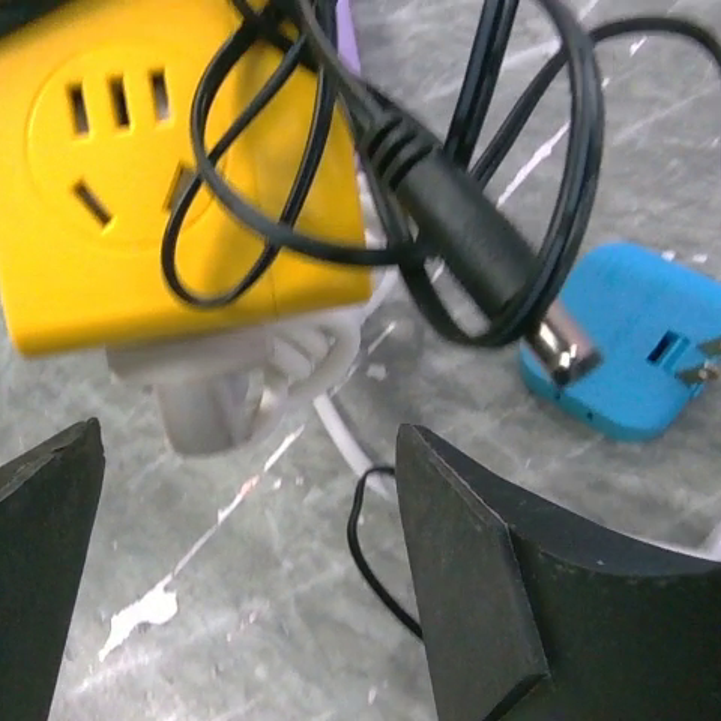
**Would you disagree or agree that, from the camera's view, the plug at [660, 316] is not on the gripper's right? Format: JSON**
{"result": "disagree"}

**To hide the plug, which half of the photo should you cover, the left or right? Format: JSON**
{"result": "right"}

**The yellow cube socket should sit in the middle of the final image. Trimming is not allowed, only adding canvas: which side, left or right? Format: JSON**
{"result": "left"}

